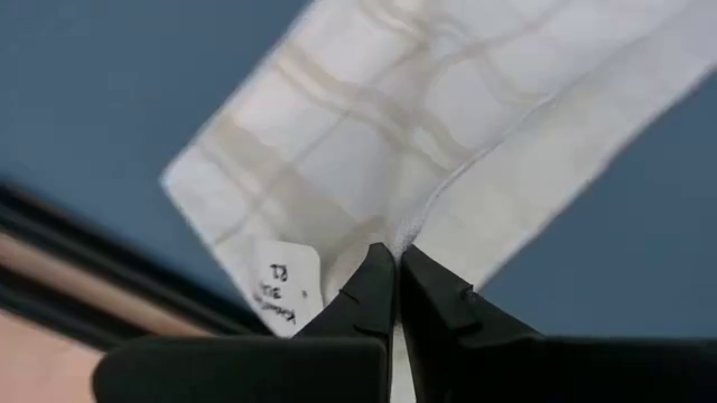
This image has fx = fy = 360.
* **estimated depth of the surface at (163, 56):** 0.235 m
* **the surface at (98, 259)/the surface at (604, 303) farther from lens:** the surface at (604, 303)
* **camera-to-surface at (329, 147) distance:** 0.259 m
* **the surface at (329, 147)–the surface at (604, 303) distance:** 0.311 m
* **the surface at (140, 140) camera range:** 0.247 m
